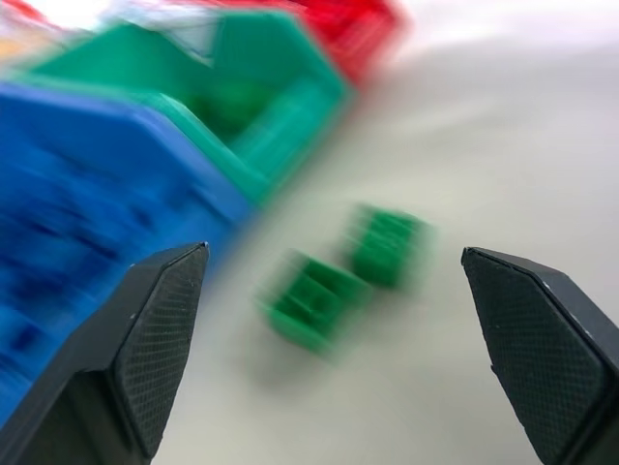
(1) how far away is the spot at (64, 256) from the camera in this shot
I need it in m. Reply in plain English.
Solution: The camera sees the spot at (64, 256) at a depth of 0.221 metres.
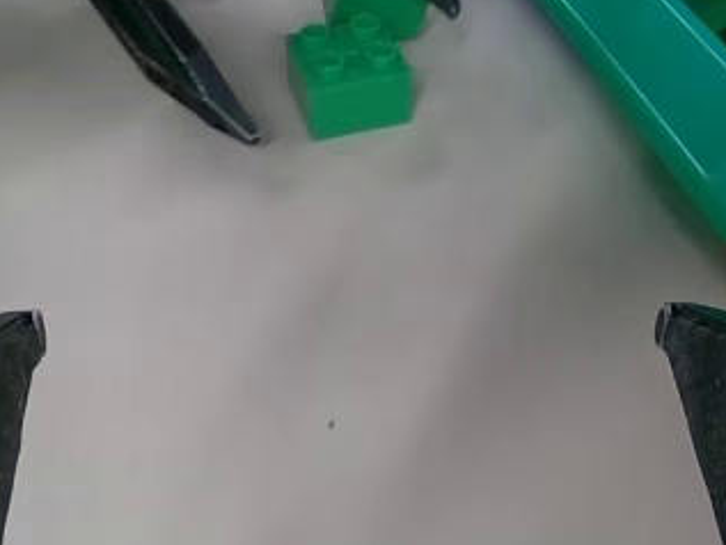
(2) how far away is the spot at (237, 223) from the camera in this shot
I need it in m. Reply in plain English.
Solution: The camera sees the spot at (237, 223) at a depth of 0.252 metres.
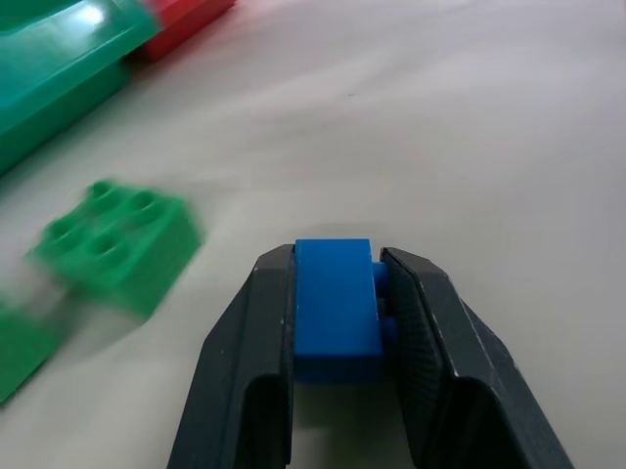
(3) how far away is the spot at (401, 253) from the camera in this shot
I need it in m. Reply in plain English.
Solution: The camera sees the spot at (401, 253) at a depth of 0.094 metres.
